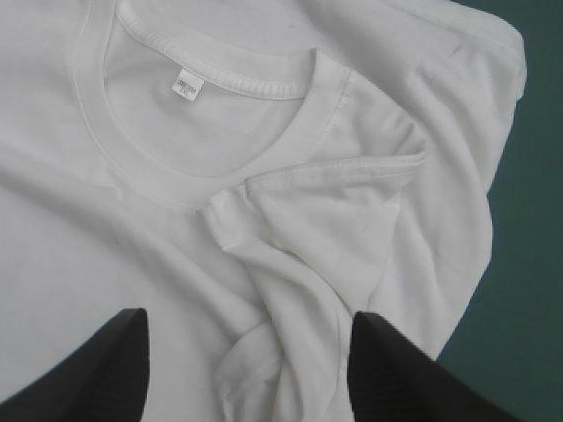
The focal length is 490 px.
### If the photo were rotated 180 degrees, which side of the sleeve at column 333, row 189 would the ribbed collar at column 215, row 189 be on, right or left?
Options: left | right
right

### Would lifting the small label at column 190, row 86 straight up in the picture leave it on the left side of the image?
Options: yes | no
yes

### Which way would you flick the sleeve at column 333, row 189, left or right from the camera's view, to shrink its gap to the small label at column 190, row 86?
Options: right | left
left

